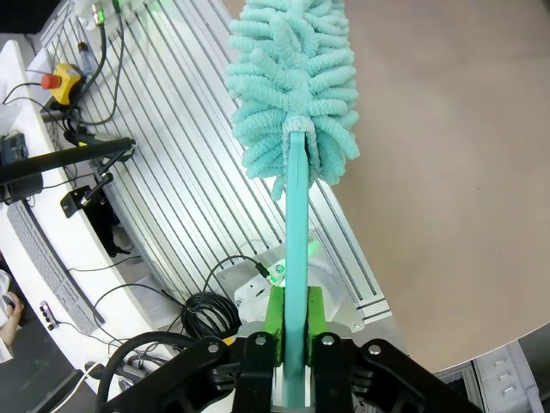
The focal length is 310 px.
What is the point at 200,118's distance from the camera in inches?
21.94

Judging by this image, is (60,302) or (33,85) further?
(60,302)

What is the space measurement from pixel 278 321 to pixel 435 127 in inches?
12.73

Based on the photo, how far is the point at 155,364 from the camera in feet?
2.162

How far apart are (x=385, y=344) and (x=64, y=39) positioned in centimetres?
90.6

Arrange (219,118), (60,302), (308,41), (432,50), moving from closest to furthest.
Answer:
1. (308,41)
2. (432,50)
3. (219,118)
4. (60,302)

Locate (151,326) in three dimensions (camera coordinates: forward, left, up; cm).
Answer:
(64.1, 28.1, -25.8)

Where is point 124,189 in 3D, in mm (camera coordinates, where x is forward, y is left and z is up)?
(657, 346, 55)

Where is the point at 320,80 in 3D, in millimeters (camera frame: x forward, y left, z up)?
(124, -20, 57)

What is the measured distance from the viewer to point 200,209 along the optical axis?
615mm

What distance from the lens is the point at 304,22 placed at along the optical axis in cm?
12.5

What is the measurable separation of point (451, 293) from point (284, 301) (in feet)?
1.234

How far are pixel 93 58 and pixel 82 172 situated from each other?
0.904 feet

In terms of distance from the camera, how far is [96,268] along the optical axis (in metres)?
0.624

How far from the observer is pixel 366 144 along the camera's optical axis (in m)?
0.361

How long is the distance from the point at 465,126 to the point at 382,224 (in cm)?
16.6

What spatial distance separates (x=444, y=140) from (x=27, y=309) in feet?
5.114

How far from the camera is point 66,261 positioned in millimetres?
656

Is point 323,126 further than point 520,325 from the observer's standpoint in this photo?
No

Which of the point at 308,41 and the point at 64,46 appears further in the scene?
the point at 64,46

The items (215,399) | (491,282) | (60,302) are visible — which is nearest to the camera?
(215,399)

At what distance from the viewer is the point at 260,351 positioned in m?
0.097

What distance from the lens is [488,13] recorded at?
0.260 meters
